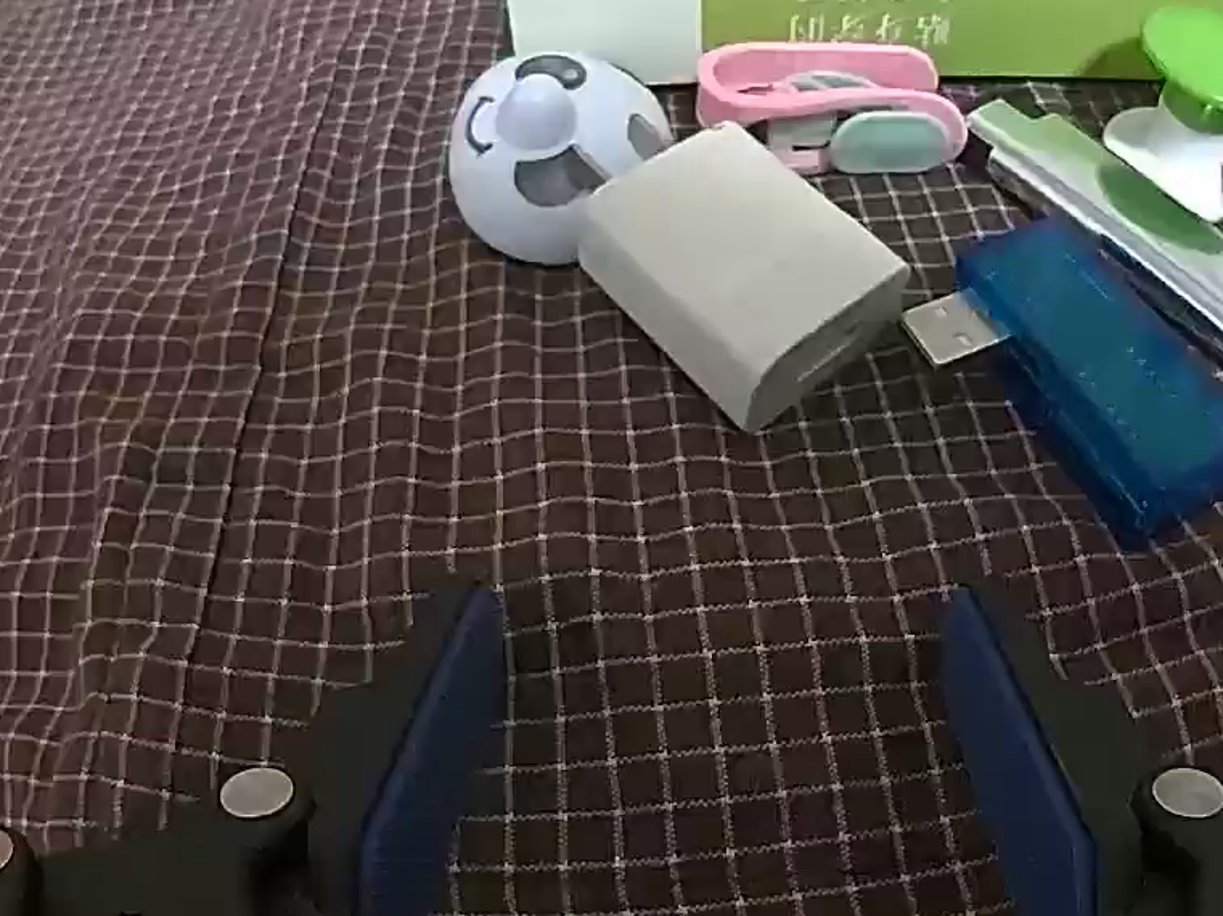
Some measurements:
the white charger est. width:
1.7 inches
measured depth of the white charger:
5.5 inches
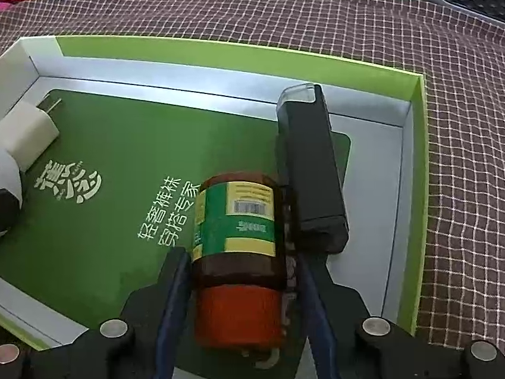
the green label est. width:
1.0 inches
measured depth of the green label:
4.4 inches
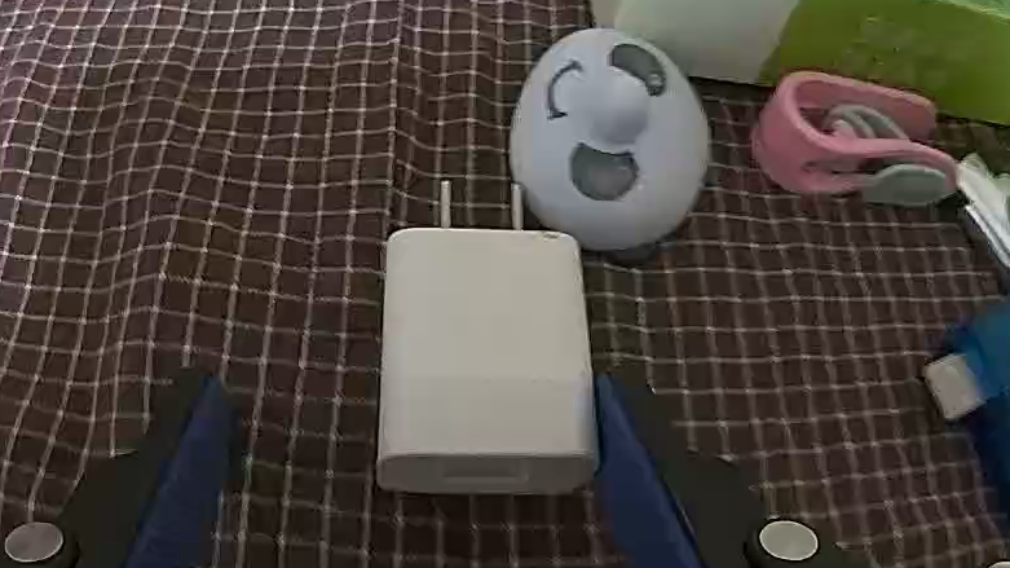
measured depth of the white charger:
4.4 inches
